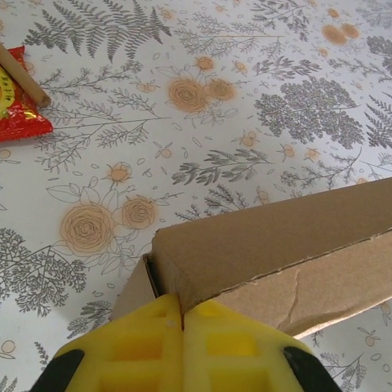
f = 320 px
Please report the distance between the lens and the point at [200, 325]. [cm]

7.3

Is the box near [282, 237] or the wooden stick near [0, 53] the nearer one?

box

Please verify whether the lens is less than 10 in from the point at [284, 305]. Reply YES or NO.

YES

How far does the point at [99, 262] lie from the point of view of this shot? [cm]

23.0

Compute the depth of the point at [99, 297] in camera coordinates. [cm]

22.0

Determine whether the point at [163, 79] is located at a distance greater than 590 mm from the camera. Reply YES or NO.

NO

